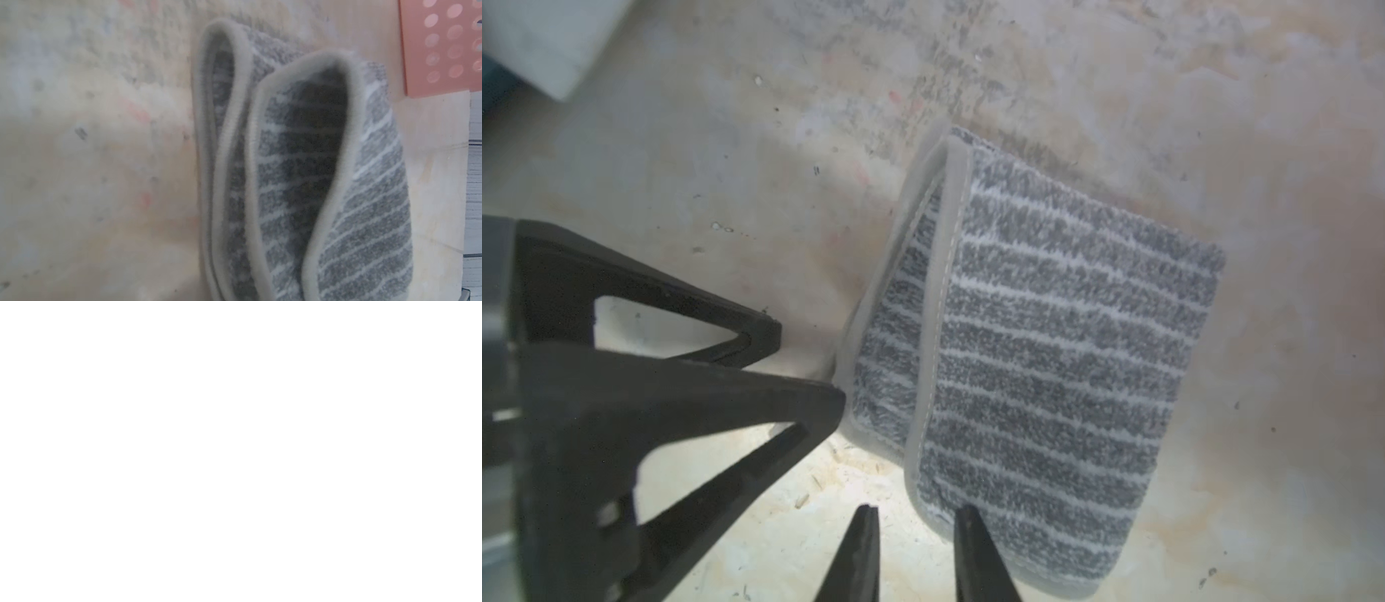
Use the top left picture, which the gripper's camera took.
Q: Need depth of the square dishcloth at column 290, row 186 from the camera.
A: 10.1 cm
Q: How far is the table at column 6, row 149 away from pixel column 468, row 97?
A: 62.3 cm
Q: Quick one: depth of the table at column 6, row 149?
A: 5.9 cm
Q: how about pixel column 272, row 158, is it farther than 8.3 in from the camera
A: no
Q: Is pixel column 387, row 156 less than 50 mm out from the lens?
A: no
